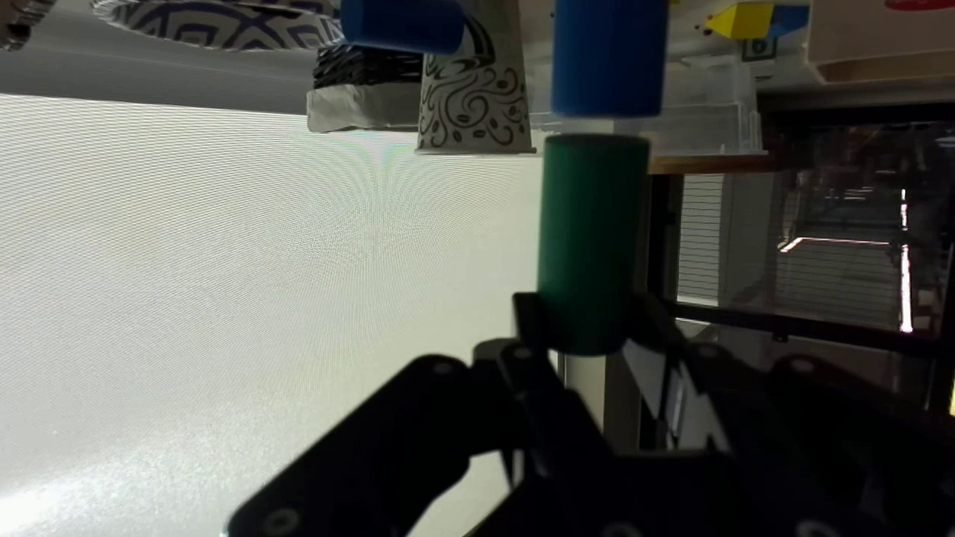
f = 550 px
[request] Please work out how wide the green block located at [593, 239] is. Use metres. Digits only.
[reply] 0.026
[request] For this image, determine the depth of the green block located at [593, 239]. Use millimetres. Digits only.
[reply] 143
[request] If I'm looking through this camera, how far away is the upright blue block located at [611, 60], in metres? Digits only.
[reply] 0.133
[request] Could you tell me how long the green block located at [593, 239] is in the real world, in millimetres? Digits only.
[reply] 60
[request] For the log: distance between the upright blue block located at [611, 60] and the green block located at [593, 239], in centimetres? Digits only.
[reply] 4.4
